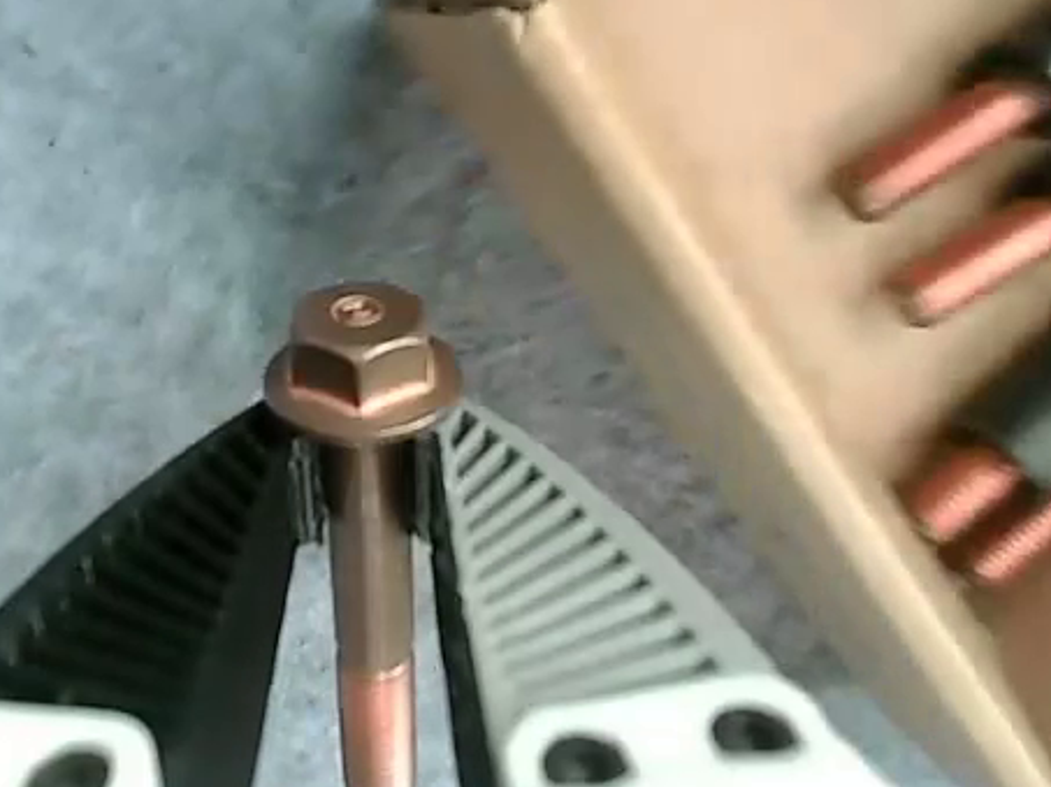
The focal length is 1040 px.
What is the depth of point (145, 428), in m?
0.151
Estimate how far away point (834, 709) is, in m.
0.192
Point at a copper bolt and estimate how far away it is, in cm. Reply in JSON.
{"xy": [991, 112], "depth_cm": 15.4}
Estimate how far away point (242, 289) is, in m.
0.150
